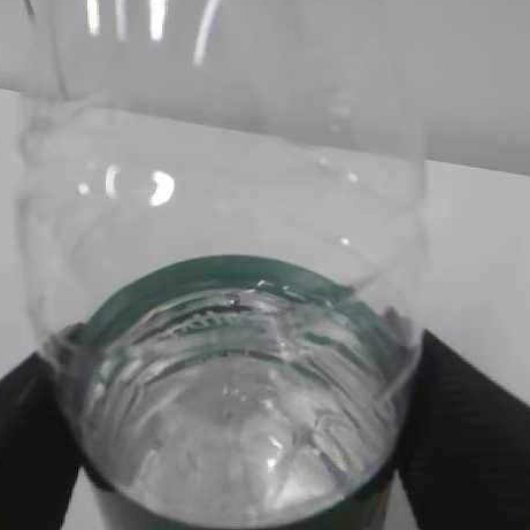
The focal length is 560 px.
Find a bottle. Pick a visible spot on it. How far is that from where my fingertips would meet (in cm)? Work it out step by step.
Where the fingertips would meet: at (237, 351), depth: about 12.1 cm
Bottle: at (221, 187), depth: about 31.5 cm
Ahead = object depth - fingertip depth = 31.5 - 12.1 = 19.4 cm
Right of the fingertips: about -1.1 cm
Down from the fingertips: about -5.1 cm
Total distance = sqrt(ahead^2 + right^2 + down^2) = sqrt(19.4^2 + (-1.1)^2 + (-5.1)^2) = 20.1 cm
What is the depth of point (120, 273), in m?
0.27
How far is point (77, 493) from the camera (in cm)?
17.5
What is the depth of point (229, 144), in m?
0.35
